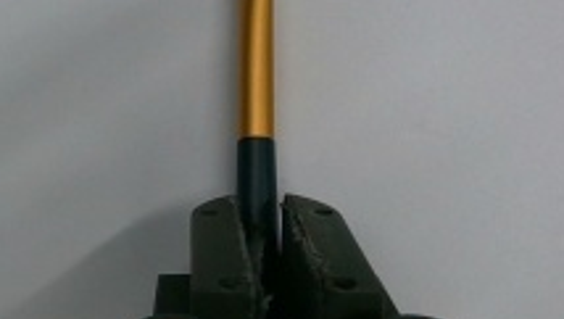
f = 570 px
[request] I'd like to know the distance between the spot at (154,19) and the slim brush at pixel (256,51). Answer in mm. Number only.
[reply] 33
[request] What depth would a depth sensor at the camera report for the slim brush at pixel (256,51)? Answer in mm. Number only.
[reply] 105
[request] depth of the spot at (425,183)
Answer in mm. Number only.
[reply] 122
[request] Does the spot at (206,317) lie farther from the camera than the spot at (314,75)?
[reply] no
